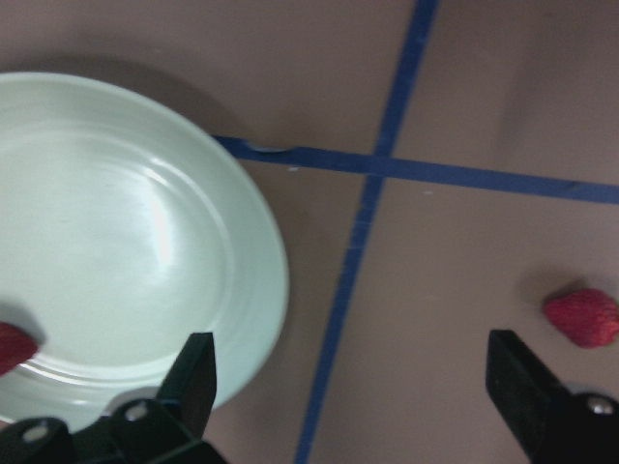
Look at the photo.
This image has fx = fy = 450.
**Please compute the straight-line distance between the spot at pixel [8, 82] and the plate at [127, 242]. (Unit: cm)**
I'd say 8.2 cm.

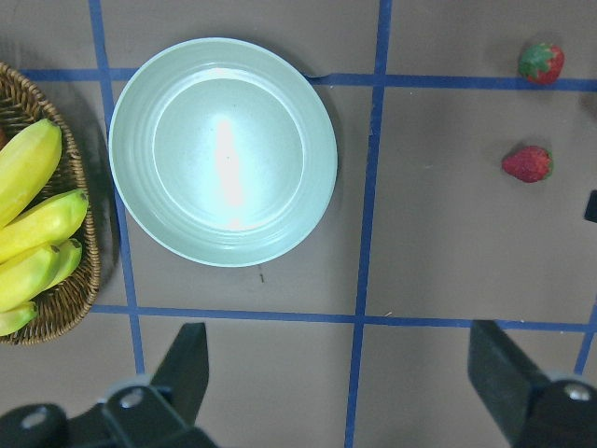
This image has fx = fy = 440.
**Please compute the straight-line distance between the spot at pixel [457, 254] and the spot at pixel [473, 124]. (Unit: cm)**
I'd say 12.4 cm.

